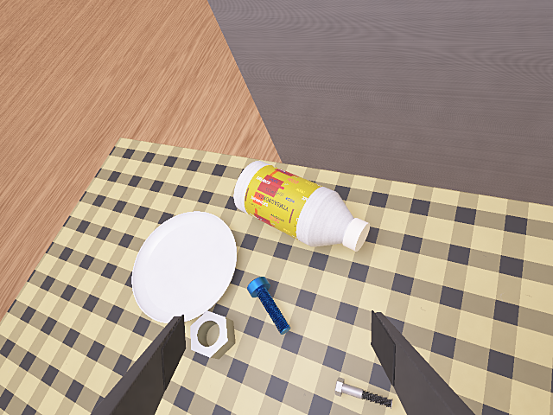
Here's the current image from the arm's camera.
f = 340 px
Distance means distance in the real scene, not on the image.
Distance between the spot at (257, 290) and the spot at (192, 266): 95 mm
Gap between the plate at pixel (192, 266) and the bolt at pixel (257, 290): 23 mm
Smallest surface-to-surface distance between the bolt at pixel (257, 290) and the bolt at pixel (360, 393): 59 mm
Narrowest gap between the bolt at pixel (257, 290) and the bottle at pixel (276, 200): 50 mm
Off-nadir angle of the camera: 32 deg
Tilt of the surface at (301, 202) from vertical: 81 deg
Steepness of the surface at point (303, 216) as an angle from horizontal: 30 deg
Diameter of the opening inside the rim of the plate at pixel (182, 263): 131 mm
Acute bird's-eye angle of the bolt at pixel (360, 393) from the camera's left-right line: 17 deg
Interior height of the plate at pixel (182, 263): 8 mm
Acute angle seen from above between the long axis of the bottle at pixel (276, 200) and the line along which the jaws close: 35 deg
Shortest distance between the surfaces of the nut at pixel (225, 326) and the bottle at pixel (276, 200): 102 mm
